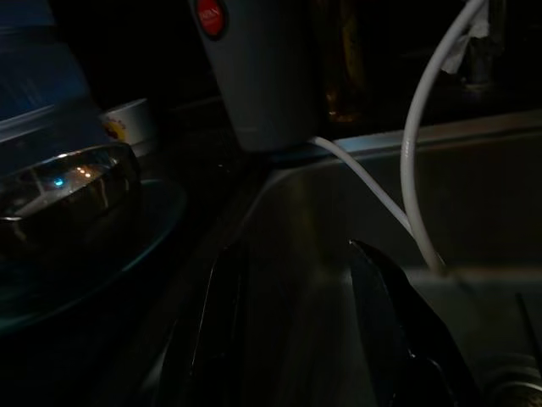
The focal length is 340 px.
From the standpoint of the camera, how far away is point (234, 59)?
0.37m

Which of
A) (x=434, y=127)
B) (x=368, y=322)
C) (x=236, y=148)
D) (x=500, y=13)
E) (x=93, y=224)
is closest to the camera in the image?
(x=368, y=322)

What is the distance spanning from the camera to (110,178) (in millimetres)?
241

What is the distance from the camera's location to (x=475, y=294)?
1.412 feet

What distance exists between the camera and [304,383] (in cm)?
37.6

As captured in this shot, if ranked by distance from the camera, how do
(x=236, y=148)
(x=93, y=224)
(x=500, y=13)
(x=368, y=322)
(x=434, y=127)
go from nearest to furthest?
(x=368, y=322), (x=93, y=224), (x=500, y=13), (x=434, y=127), (x=236, y=148)

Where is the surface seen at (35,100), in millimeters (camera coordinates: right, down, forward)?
(-342, -140, 496)

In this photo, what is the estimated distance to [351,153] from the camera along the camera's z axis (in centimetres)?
42.6

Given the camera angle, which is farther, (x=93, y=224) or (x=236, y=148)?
(x=236, y=148)

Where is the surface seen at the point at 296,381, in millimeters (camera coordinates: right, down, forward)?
(30, 205, 375)

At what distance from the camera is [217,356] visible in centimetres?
6.4

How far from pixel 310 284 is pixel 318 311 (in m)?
0.04

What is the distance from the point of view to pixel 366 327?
3.42 inches

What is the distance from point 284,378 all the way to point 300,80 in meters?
0.33

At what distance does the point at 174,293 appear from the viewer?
0.25 m

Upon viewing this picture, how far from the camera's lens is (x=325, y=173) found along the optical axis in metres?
0.43

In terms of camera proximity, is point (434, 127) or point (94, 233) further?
point (434, 127)

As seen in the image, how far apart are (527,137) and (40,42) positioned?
2.149ft

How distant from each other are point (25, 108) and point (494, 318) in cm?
67.7

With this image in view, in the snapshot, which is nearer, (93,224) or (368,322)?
(368,322)

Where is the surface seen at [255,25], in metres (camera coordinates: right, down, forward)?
(-0.015, -0.176, 0.350)

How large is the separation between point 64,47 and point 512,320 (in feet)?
2.40

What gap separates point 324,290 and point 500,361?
208 mm
